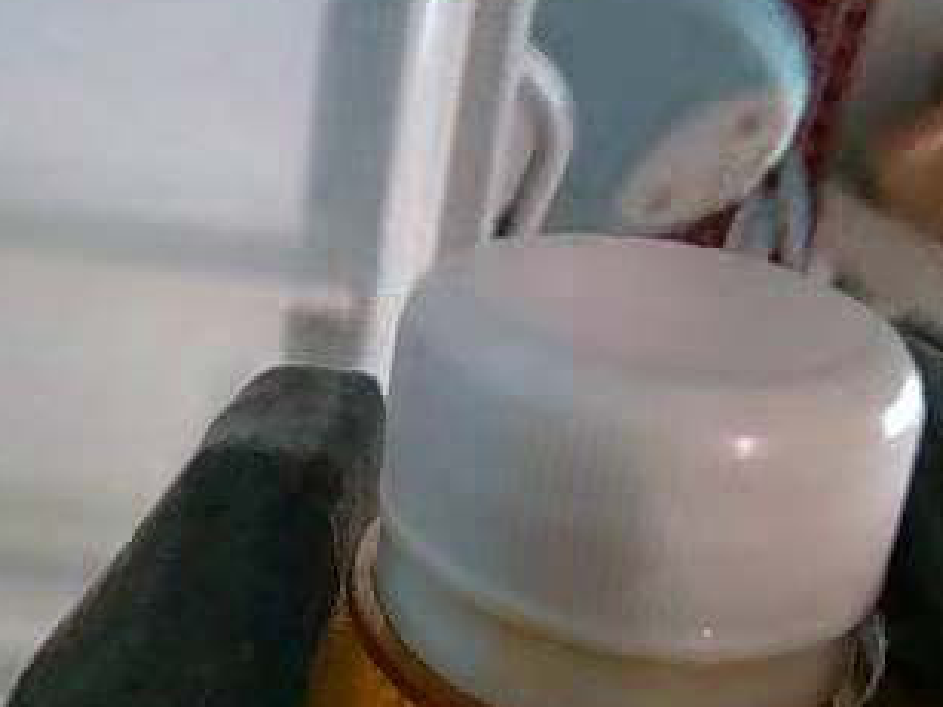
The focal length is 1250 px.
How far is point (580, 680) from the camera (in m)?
0.063
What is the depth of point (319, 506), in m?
0.072
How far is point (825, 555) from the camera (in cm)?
6.1
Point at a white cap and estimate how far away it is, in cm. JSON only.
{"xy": [653, 439], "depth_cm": 5.9}
